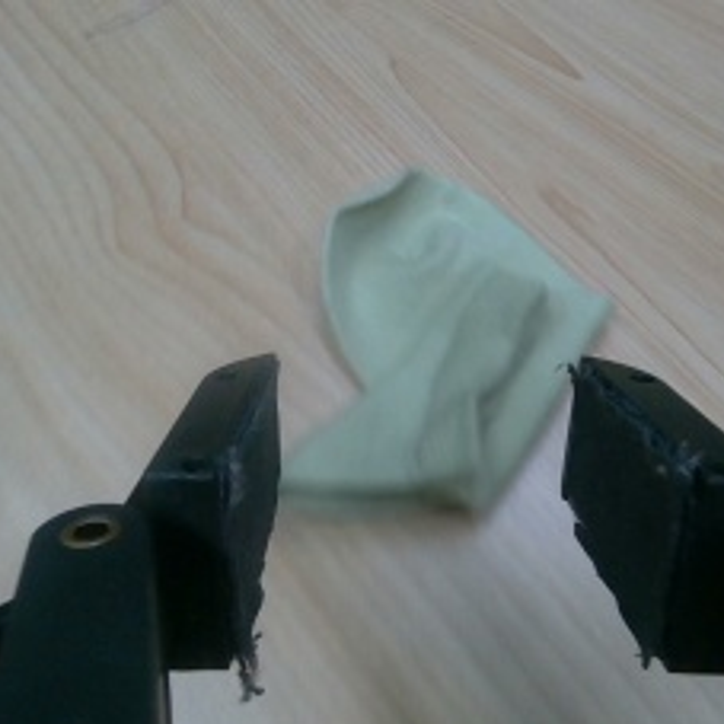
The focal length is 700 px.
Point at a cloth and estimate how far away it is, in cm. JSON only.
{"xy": [464, 317], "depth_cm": 20.4}
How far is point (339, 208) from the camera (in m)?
0.227
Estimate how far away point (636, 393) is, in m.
0.088
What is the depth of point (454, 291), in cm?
21.9
